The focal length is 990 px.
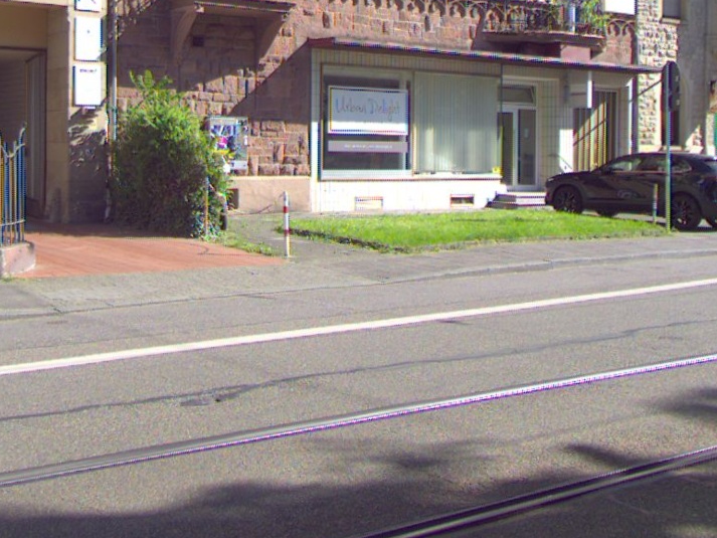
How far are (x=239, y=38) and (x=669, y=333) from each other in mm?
13209

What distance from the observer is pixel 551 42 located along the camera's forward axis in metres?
25.4

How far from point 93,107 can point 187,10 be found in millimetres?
2600

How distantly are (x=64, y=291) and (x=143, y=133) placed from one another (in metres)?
7.01

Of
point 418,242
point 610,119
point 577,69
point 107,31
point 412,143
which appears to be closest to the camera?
point 418,242

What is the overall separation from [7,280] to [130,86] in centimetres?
858

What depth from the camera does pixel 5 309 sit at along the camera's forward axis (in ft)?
30.6

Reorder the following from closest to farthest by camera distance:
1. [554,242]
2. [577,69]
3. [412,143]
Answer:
[554,242] → [412,143] → [577,69]

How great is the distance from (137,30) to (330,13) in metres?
4.90

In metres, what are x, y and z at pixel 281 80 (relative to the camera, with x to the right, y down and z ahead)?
(-1.65, -3.83, 20.82)

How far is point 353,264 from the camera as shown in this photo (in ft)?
43.5

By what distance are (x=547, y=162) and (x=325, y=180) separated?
25.3 feet

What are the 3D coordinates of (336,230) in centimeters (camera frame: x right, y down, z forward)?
(-38, -61, 1627)

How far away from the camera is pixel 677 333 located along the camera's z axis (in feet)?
29.1

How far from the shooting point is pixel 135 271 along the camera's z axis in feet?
38.3

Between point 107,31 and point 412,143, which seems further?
point 412,143

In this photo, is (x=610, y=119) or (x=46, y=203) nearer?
(x=46, y=203)

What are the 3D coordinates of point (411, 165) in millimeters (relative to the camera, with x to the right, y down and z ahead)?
(1186, -2328, 23456)

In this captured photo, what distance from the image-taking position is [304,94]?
21.3 m

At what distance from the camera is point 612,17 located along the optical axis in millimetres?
28128

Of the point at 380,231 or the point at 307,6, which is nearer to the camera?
the point at 380,231

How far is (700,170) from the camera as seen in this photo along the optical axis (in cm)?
2143

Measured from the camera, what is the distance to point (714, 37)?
30.8m
